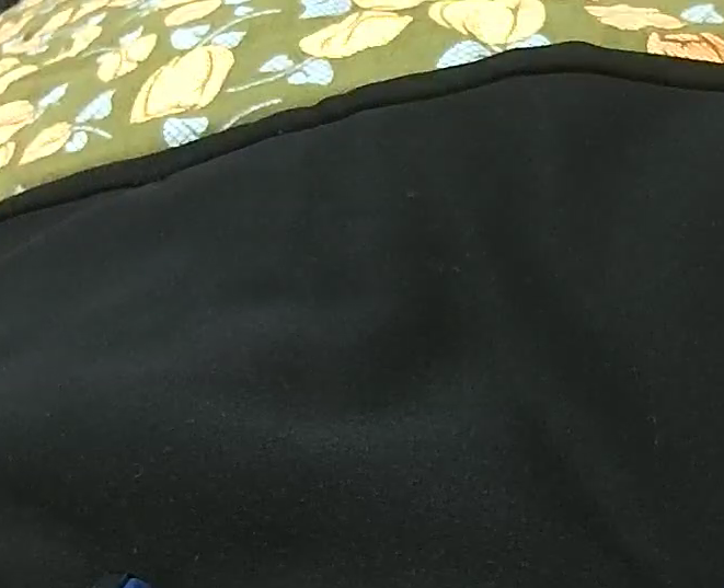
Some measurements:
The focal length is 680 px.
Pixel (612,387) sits 0.123 m from the camera.
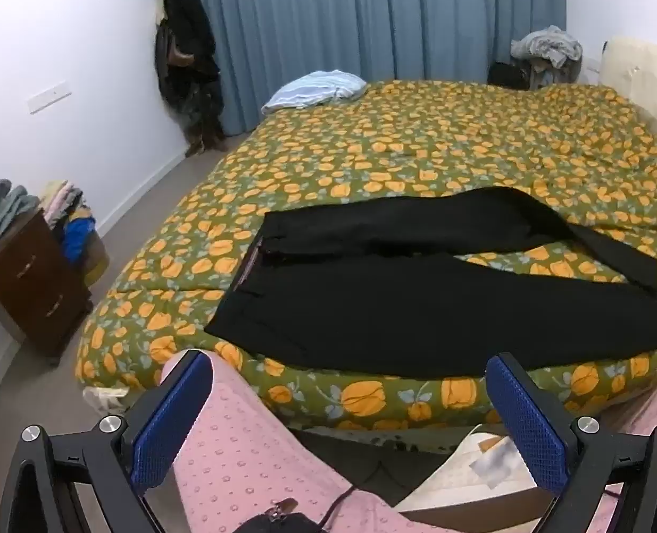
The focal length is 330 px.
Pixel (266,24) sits 2.094 m from the camera.
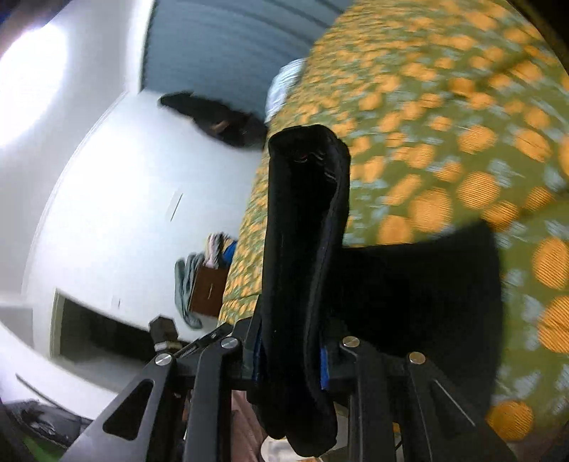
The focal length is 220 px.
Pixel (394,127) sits 0.274 m from the camera.
